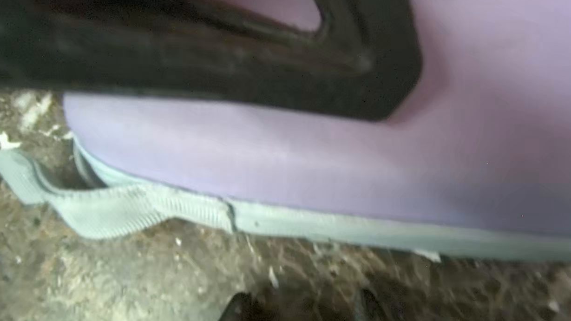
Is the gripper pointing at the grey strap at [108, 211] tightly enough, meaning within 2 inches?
No

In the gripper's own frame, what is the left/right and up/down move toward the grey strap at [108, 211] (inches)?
2.4 inches left and 0.8 inches up

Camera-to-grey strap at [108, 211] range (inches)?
3.9 inches

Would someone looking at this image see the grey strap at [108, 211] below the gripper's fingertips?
No

